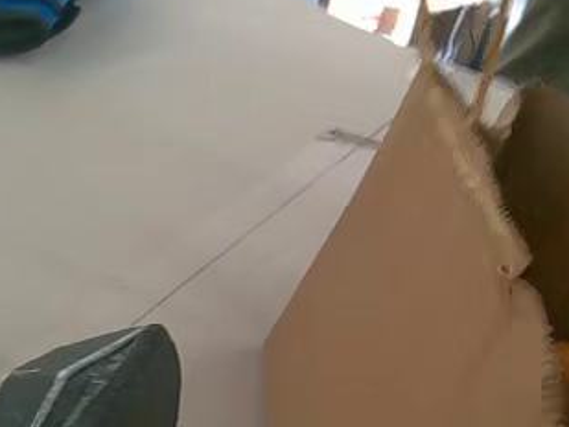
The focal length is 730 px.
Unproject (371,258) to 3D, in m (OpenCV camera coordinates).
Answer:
(0.028, 0.014, 0.231)

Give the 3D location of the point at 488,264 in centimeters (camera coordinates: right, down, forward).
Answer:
(4.0, 1.0, 13.9)

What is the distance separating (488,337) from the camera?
0.444ft

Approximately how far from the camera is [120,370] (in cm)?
7.7

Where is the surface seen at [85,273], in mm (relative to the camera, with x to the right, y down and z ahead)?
(-97, 30, 361)

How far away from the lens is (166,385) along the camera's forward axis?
9.1 centimetres

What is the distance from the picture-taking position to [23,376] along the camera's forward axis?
7.5cm

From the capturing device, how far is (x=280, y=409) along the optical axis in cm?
28.0

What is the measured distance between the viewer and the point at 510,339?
0.126 m

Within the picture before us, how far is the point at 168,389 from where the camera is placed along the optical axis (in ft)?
0.303

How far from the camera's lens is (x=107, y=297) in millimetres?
349

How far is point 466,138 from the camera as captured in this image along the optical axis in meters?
0.179
